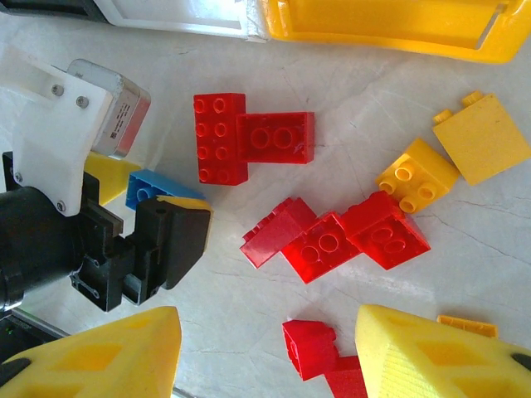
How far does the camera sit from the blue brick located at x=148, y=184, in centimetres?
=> 26.8cm
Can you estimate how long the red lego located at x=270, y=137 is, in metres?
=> 0.050m
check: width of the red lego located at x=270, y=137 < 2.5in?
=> yes
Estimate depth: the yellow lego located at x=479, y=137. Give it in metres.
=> 0.169m
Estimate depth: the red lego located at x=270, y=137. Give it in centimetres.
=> 21.0cm
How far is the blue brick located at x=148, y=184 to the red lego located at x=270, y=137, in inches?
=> 4.6in
